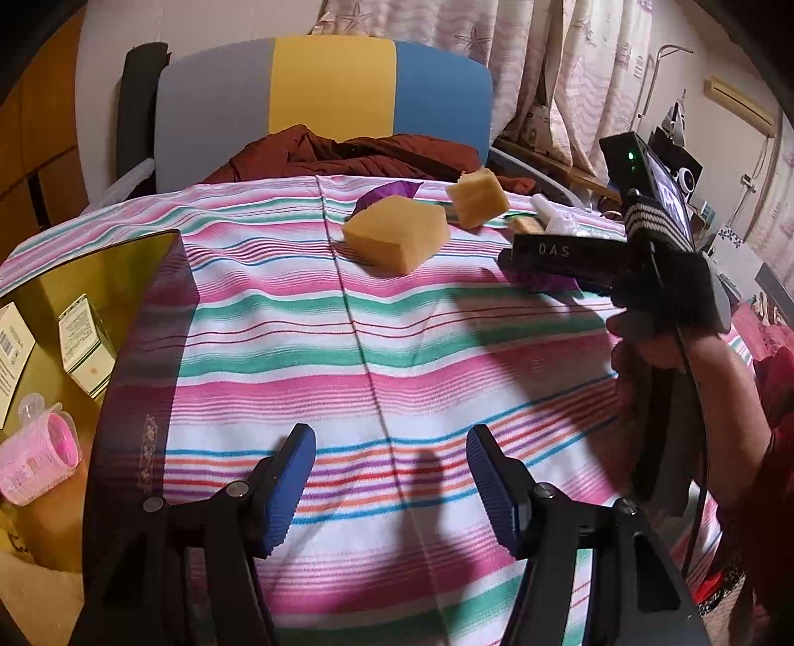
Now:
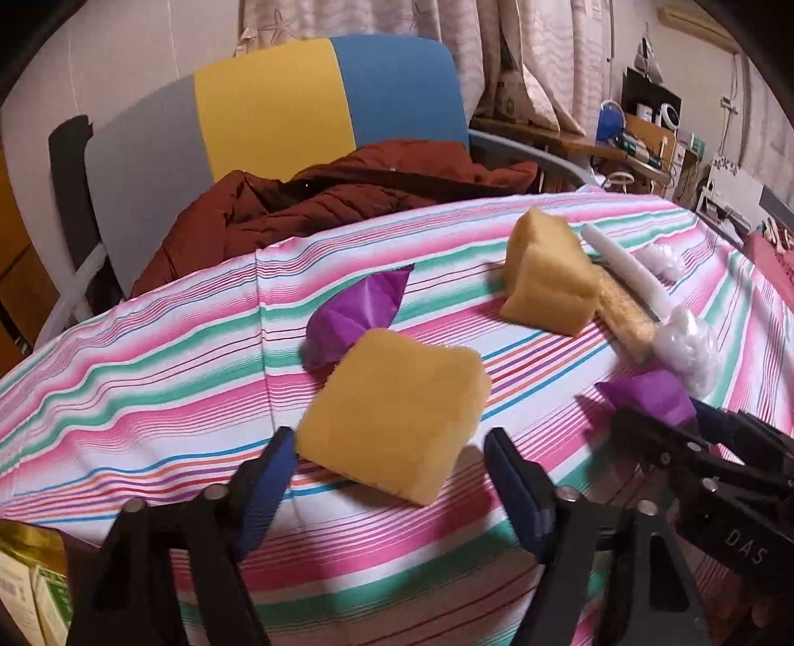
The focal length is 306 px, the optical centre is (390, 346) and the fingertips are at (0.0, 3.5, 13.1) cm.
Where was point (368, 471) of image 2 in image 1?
[380, 234]
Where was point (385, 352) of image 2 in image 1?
[403, 201]
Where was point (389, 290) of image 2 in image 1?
[407, 189]
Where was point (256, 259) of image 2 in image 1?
[317, 178]
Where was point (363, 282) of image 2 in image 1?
[394, 184]
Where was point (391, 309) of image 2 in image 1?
[406, 198]
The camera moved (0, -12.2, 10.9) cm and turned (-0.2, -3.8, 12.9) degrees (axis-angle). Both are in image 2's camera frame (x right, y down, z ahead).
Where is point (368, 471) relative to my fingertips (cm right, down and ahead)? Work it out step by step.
In image 1: (380, 234)
Lens distortion: too large to triangulate
Depth ≈ 10.0 cm
Right of the camera ≈ -0.8 cm
Down from the camera ≈ 4.3 cm
From the fingertips = (right, down, depth) − fingertips = (-0.8, 4.3, 10.0) − (0.0, 3.5, 13.1) = (-0.8, 0.8, -3.1) cm
Would the fingertips close on that exact spot? maybe
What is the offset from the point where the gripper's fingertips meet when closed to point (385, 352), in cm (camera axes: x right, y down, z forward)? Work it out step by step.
In image 1: (403, 201)
Lens distortion: too large to triangulate
Depth ≈ 12.0 cm
Right of the camera = (x − centre x) × depth ÷ focal length = (385 − 390) × 12.0 ÷ 306 = -0.2 cm
Down from the camera = (y − centre y) × depth ÷ focal length = (352 − 346) × 12.0 ÷ 306 = 0.2 cm
From the fingertips = (right, down, depth) − fingertips = (-0.2, 0.2, 12.0) − (0.0, 3.5, 13.1) = (-0.2, -3.3, -1.1) cm
Would the fingertips close on that exact spot? no
